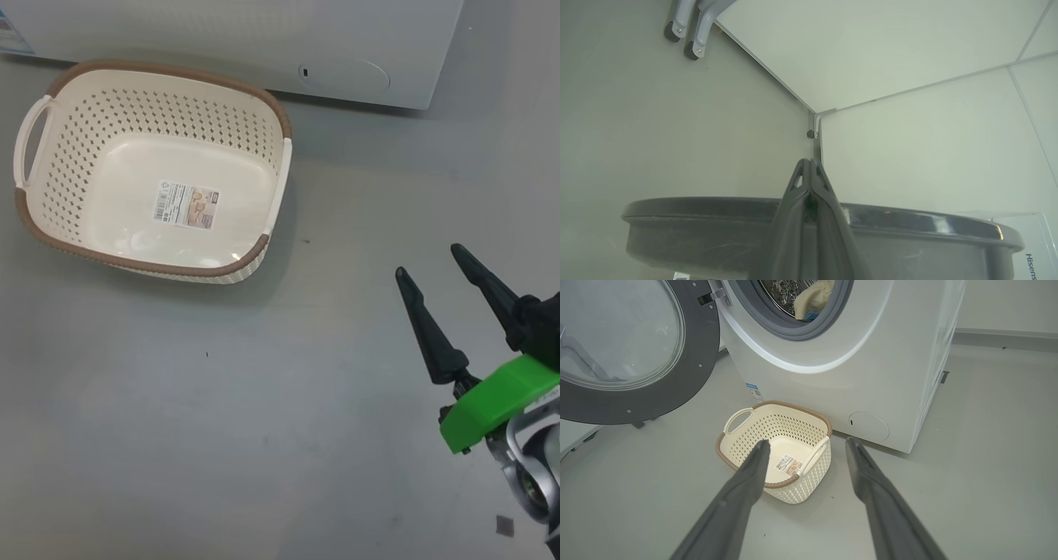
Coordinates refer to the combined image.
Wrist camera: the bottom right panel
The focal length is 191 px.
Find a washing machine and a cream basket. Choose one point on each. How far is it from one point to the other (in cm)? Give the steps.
Washing machine: at (871, 358), depth ~ 37.3 cm
Cream basket: at (815, 467), depth ~ 45.2 cm
Difference in the image plane ~ 25.2 cm
Depth difference = 45.2 - 37.3 = 7.9 cm
Straight-line distance = sqrt(difference in the image plane**2 + depth difference**2) = sqrt(25.2**2 + 7.9**2) = 26.4 cm
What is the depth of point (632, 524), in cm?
58.5
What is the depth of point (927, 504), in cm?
44.6
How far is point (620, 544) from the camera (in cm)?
54.3
